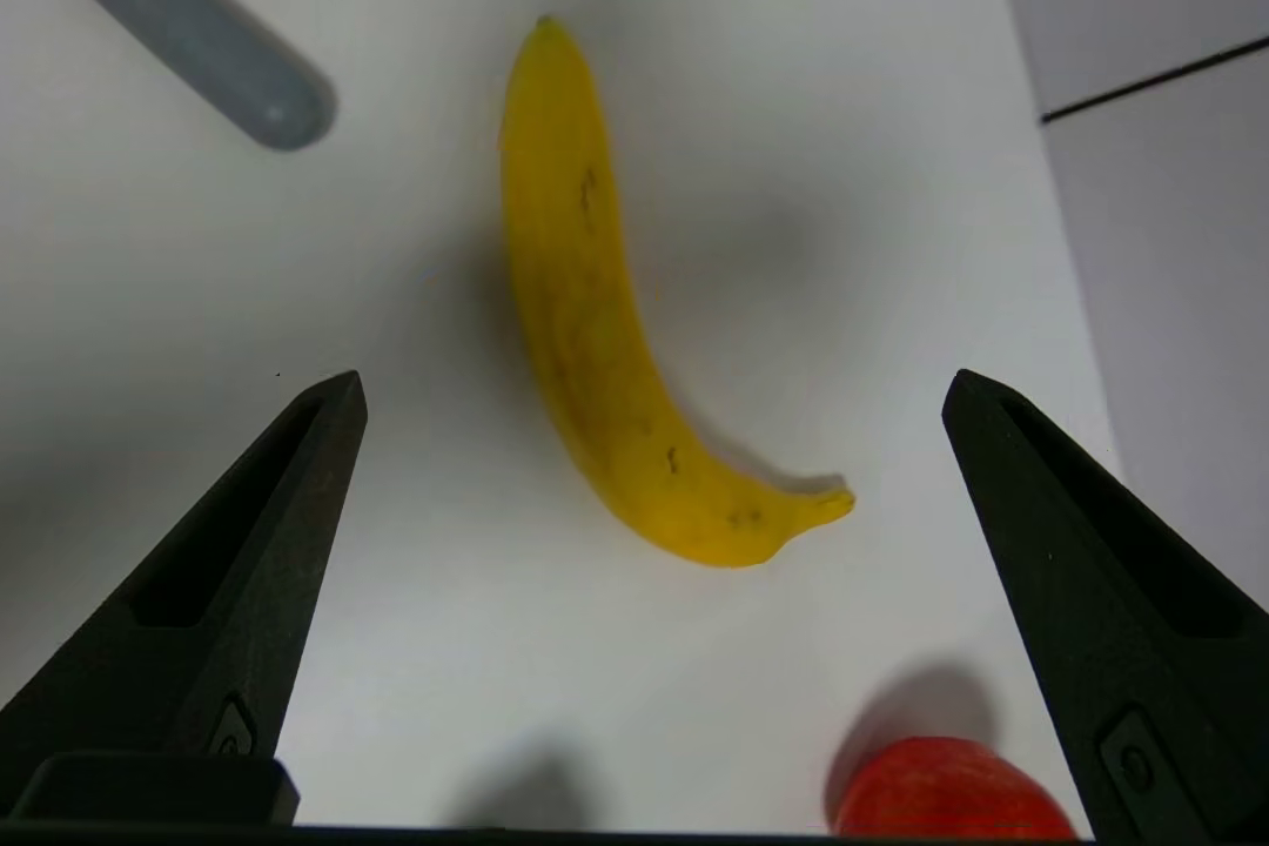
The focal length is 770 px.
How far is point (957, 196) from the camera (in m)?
0.334
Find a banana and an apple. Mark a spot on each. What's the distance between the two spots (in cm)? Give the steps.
Banana: pixel (605, 354), depth ≈ 24.4 cm
Apple: pixel (945, 799), depth ≈ 27.9 cm
Offset in the image plane ≈ 20.3 cm
Depth offset = 27.9 − 24.4 = 3.5 cm
Straight-line distance = √(offset in the image plane² + depth offset²) = √(20.3² + 3.5²) = 20.6 cm
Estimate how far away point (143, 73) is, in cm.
22.5
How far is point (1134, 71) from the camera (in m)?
0.291
